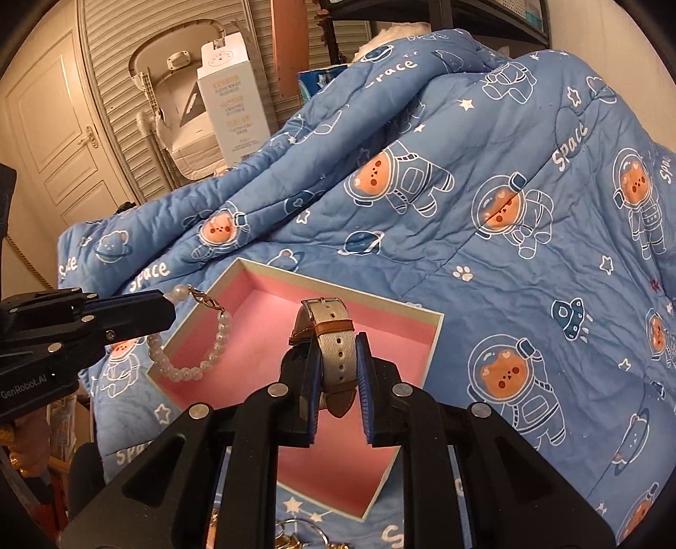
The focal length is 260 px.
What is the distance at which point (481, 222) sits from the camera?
9.72 inches

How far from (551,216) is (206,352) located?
39.4cm

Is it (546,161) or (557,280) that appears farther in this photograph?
(557,280)

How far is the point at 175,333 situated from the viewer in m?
0.19

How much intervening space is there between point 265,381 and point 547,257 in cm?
31.6

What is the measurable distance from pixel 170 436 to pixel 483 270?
28.4 cm

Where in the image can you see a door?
(55,139)

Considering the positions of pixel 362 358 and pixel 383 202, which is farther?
pixel 383 202

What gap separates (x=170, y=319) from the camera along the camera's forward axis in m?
0.12

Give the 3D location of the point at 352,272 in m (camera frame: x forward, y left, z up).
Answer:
(0.279, -0.016, 0.001)

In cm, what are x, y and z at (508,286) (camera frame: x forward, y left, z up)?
(23.0, -18.0, -1.4)

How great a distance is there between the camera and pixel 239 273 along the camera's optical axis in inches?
10.05

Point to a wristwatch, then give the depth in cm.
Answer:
(332, 338), 10.9 cm

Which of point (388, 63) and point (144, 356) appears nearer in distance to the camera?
point (144, 356)

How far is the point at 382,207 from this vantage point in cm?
27.1

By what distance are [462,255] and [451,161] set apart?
0.10 m

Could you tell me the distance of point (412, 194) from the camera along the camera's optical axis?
0.25m

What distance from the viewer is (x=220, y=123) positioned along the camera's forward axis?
0.44 m

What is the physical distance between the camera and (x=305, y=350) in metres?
0.11
